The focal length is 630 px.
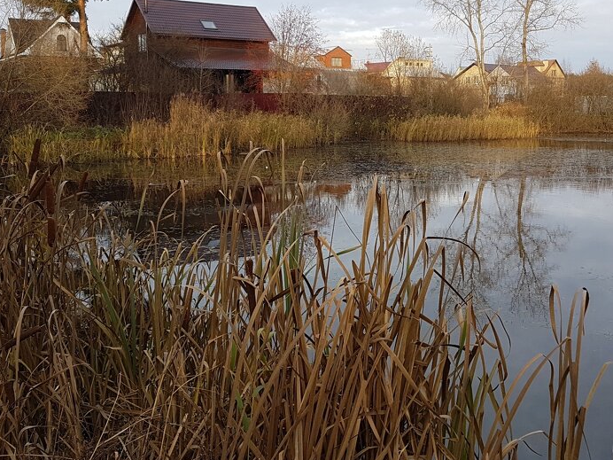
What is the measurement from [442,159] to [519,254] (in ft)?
24.9

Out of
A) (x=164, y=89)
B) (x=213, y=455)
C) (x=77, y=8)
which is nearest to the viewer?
(x=213, y=455)

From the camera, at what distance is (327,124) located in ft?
54.3

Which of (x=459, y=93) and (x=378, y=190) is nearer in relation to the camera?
(x=378, y=190)

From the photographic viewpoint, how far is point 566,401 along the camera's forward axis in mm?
2815

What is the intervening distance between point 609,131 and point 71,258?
22.7 m

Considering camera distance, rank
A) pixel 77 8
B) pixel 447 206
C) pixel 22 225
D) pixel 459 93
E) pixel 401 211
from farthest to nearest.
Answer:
pixel 77 8 → pixel 459 93 → pixel 447 206 → pixel 401 211 → pixel 22 225

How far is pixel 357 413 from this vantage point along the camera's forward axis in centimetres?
147

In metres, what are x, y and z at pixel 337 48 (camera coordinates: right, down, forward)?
(3.30, -19.02, 64.61)

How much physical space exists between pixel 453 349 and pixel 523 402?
1.26 feet

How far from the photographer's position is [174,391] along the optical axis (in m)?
1.62

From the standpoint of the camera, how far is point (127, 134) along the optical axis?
1306 centimetres

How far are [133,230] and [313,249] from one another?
5.65 feet

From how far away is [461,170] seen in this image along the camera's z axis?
10.7 metres

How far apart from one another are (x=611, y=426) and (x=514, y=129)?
17507 mm

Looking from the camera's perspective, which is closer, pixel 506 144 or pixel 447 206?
pixel 447 206

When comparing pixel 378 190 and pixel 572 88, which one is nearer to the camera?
pixel 378 190

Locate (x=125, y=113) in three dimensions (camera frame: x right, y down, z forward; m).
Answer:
(-4.46, -2.90, 15.61)

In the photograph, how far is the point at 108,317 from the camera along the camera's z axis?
2.31 m

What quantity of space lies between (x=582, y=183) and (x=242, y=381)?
28.5 ft

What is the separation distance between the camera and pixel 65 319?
7.47 ft

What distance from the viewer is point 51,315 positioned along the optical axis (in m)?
1.94

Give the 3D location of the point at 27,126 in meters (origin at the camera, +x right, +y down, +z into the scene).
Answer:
(-5.21, -1.96, 11.97)
